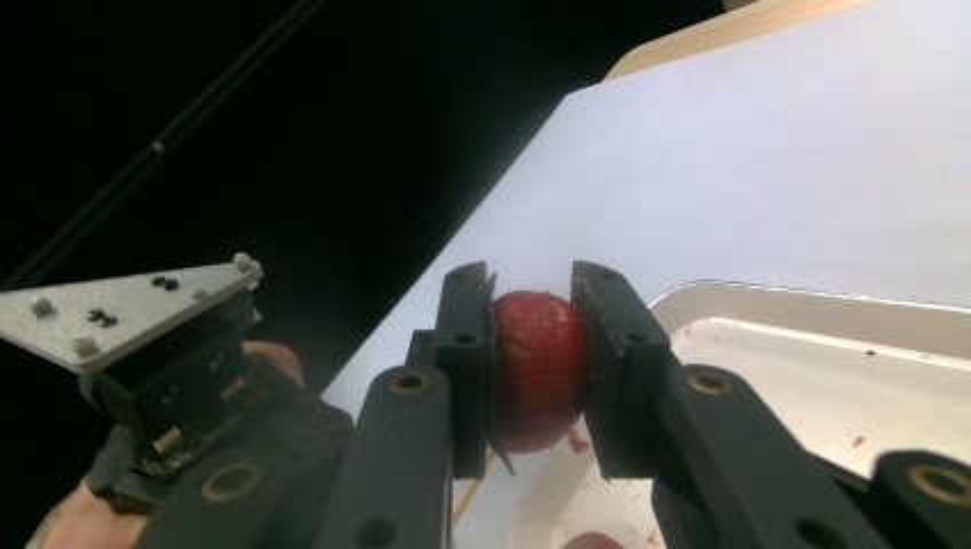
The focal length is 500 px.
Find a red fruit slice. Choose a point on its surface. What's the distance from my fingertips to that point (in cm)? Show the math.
Where the fingertips would meet: pixel (524, 303), depth ≈ 11.2 cm
Red fruit slice: pixel (543, 364), depth ≈ 8.9 cm
Ahead = object depth - fingertip depth = 8.9 - 11.2 = -2.3 cm
Right of the fingertips ≈ 0.2 cm
Down from the fingertips ≈ 1.0 cm
Total distance = √(ahead² + right² + down²) = √((-2.3)² + 0.2² + 1.0²) = 2.5 cm
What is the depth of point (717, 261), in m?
0.25
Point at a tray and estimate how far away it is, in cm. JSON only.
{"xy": [855, 362], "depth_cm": 17.1}
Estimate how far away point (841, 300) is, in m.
0.17
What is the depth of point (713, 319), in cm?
22.5
